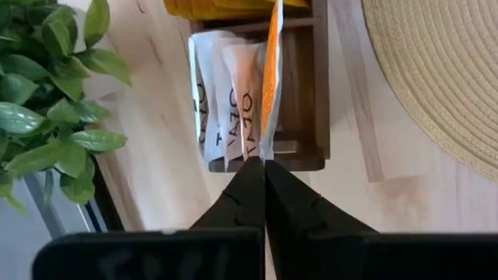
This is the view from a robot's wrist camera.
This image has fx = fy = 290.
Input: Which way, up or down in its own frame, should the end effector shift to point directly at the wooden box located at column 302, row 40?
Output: To aim directly at the wooden box located at column 302, row 40, the end effector must shift, in its own frame, up.
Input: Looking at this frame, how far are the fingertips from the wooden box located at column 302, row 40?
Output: From the fingertips, the distance to the wooden box located at column 302, row 40 comes to 12.4 centimetres.
